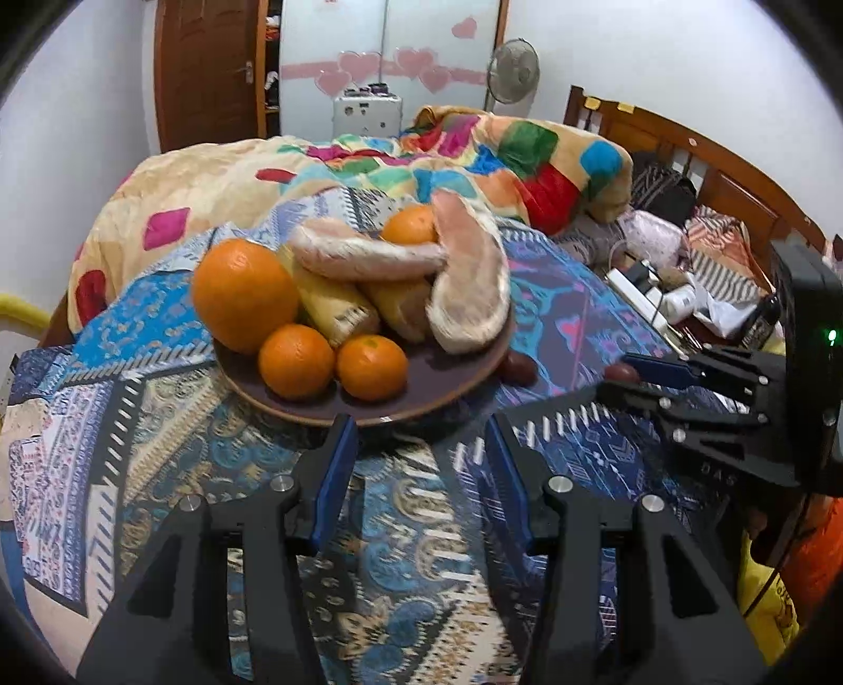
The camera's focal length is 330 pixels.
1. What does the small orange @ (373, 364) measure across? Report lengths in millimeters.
33 millimeters.
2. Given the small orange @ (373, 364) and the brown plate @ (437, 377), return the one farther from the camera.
The brown plate.
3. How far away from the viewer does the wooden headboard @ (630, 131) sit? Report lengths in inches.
38.5 inches.
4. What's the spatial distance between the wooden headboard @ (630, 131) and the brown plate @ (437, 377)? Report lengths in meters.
1.531 meters.
